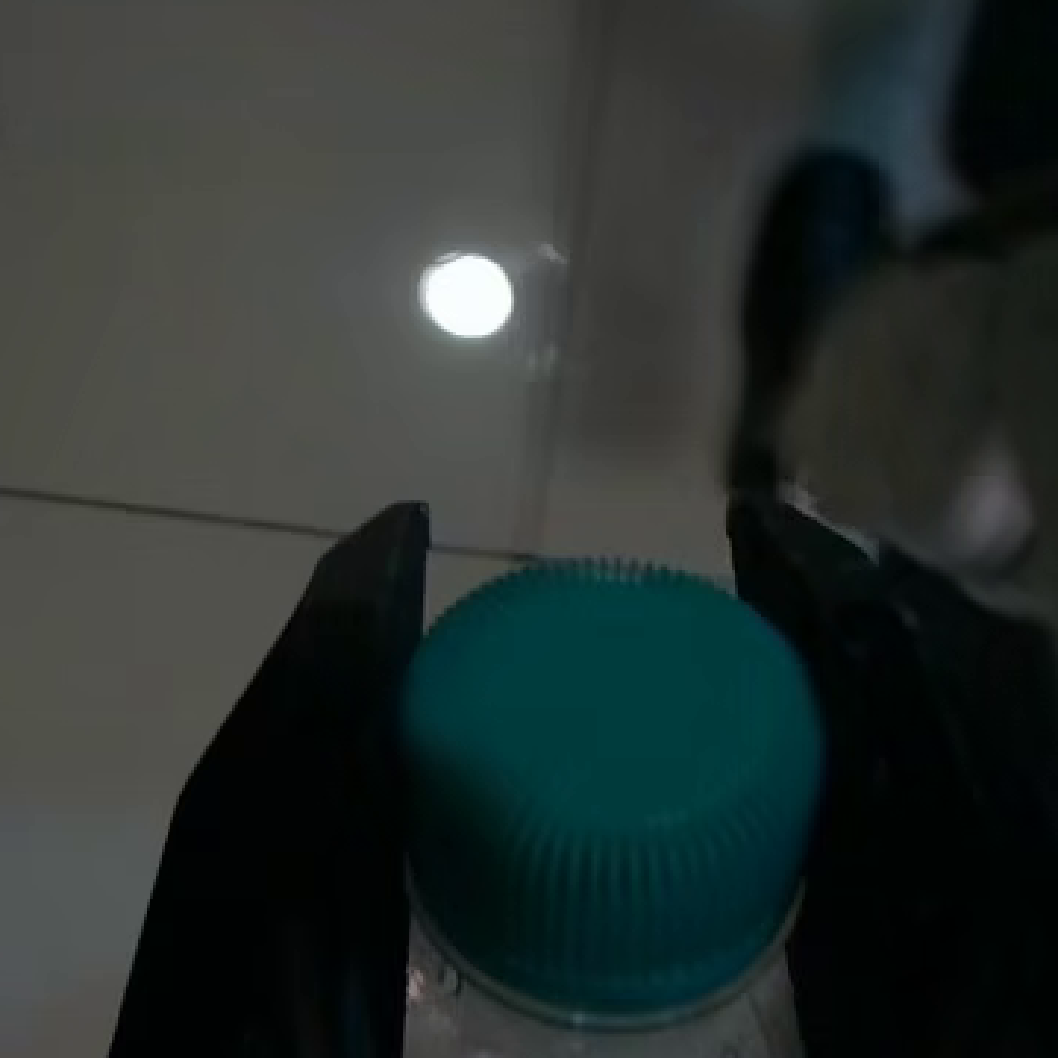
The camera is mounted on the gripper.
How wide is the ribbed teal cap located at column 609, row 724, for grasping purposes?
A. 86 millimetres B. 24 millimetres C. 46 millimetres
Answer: B
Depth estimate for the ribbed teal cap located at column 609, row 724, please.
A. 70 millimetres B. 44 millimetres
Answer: A
